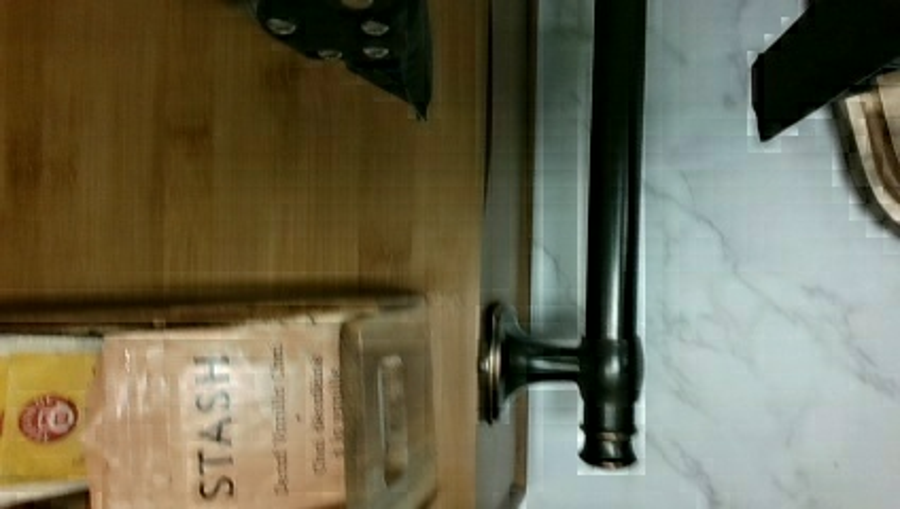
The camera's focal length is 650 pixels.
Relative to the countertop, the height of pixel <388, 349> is 168 millimetres.
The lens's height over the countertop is 364 millimetres.
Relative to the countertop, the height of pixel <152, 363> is 185 millimetres.
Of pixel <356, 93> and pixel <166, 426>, pixel <166, 426> is higher.
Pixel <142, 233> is 126 millimetres above the countertop.
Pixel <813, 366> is 0 millimetres above the countertop.
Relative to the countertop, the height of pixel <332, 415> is 161 millimetres.
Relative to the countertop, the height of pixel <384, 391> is 171 millimetres.
